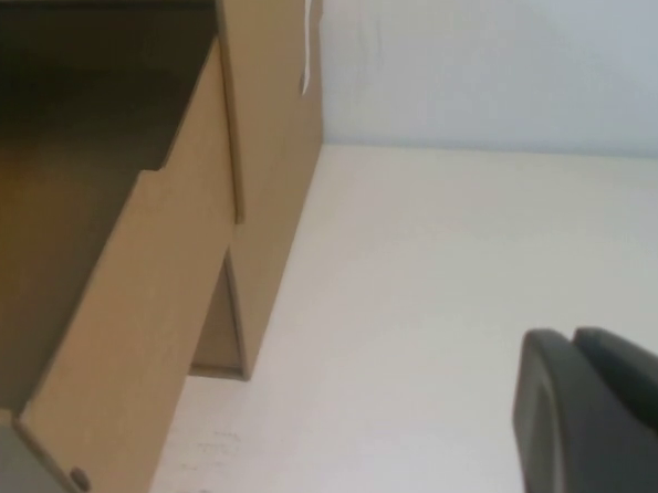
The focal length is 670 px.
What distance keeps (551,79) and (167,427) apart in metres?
0.544

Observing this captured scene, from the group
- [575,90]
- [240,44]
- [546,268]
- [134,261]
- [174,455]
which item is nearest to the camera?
[134,261]

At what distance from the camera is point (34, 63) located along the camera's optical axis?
1.732 feet

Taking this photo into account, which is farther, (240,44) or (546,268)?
(546,268)

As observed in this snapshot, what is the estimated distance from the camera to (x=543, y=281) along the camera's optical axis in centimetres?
57.0

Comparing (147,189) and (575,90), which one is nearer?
(147,189)

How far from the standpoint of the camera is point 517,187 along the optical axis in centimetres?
67.9

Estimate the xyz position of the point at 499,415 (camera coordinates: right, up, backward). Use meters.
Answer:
(0.117, -0.117, -0.466)

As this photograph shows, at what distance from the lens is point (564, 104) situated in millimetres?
706

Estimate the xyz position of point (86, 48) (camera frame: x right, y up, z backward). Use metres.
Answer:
(-0.185, 0.152, -0.512)

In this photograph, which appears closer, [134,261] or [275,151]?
[134,261]

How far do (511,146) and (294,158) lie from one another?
0.280 metres

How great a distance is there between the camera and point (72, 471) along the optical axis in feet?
0.733

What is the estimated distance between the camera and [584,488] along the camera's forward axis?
0.169 ft

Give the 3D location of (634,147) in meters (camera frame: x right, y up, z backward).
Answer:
(0.322, 0.105, -0.721)

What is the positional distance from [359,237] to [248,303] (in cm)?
18.3

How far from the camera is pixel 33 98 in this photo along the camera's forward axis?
20.45 inches

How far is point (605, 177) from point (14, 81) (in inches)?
21.94

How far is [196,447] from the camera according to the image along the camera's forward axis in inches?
17.81

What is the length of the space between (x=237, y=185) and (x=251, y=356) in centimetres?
15.3

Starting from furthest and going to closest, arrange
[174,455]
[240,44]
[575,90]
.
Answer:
1. [575,90]
2. [174,455]
3. [240,44]

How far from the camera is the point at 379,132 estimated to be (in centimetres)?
76.0

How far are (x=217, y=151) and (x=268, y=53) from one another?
0.381ft
